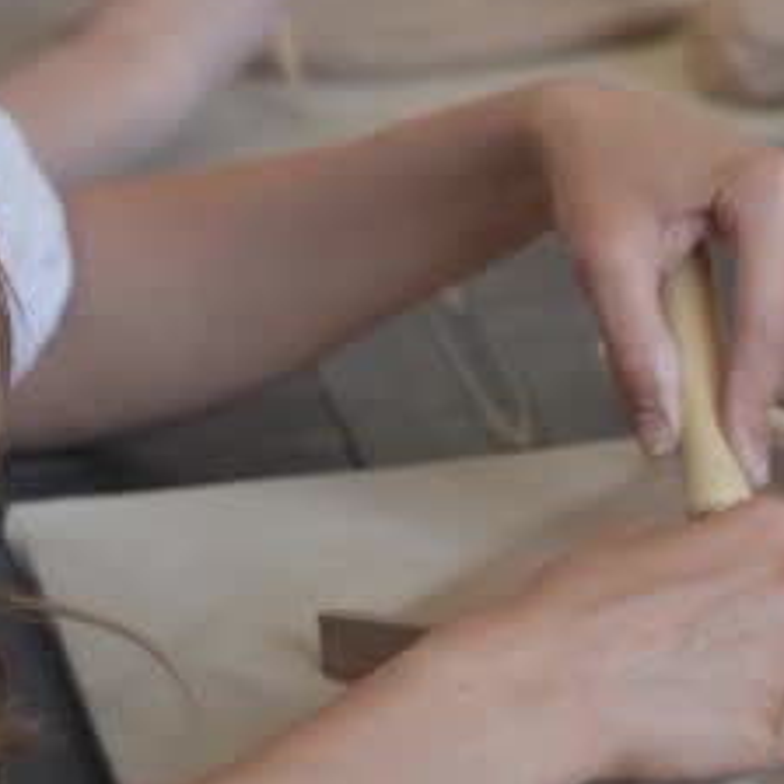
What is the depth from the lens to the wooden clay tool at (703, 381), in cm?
145.6
